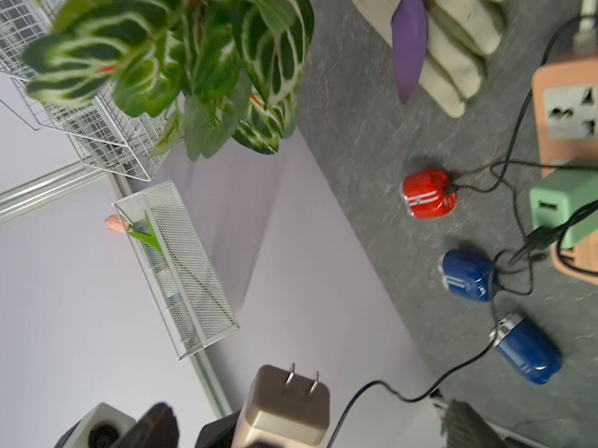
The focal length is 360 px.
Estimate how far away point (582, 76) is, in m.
0.22
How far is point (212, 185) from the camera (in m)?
0.79
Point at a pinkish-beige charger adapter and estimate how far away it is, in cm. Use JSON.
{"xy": [283, 409], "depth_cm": 17.6}
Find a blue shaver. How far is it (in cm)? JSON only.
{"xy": [527, 350], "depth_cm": 38.7}
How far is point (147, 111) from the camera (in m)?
0.20
